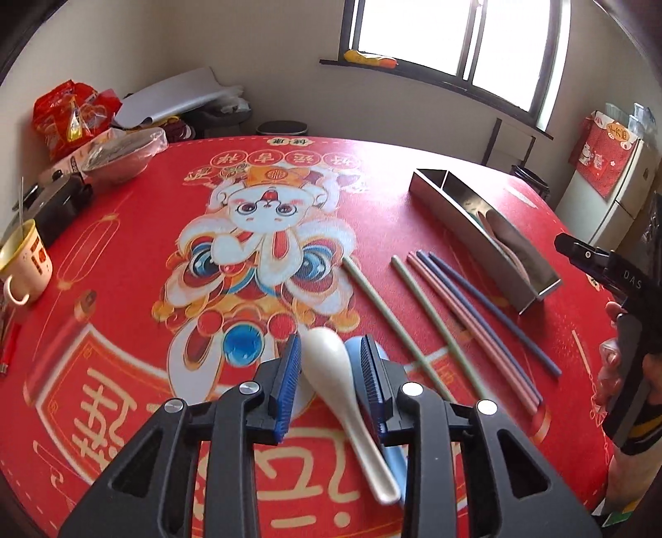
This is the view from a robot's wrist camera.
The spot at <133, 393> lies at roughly 14.7 cm from the camera.
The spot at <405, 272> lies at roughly 25.9 cm from the camera.
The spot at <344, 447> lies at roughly 14.9 cm from the camera.
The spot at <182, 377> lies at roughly 16.7 cm from the camera.
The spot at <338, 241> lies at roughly 29.1 cm from the camera.
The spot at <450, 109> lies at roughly 103.8 cm from the camera.
